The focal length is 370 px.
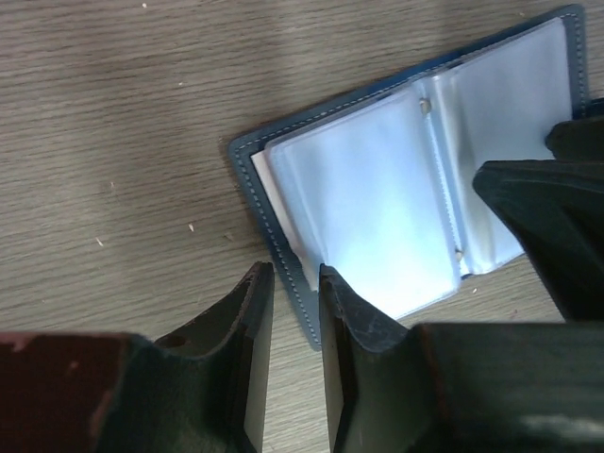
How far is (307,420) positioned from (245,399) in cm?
14.1

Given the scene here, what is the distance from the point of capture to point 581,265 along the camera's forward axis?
117mm

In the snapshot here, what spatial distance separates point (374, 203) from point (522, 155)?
7.1 centimetres

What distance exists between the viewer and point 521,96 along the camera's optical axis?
6.05 inches

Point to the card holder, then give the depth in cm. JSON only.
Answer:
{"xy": [377, 189], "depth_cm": 15.1}

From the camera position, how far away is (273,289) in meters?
0.14

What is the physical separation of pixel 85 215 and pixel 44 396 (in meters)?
0.12

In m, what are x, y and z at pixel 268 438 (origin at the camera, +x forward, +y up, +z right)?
(0.190, -0.109, -0.018)

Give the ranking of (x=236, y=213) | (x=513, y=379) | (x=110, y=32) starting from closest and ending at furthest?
(x=513, y=379)
(x=110, y=32)
(x=236, y=213)

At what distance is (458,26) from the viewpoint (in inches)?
5.72

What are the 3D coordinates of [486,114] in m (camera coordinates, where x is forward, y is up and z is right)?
(0.152, 0.047, 0.076)

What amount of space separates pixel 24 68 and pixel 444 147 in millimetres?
154

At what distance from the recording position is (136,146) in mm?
133

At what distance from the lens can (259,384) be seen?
0.300ft

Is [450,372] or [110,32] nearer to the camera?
[450,372]

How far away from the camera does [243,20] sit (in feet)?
0.42

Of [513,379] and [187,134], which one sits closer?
[513,379]

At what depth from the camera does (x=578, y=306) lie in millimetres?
120
